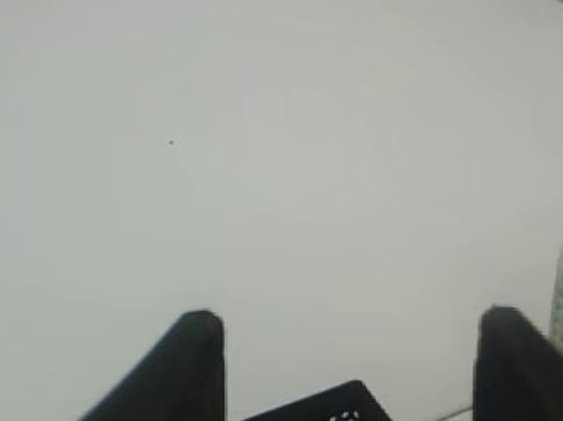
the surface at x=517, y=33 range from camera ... 73.7 cm
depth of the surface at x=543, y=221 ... 46.2 cm
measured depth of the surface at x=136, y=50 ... 63.1 cm
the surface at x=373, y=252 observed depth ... 42.5 cm
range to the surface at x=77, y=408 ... 32.7 cm
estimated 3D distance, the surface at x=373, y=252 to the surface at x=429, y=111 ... 18.7 cm
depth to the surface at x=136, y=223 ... 43.4 cm
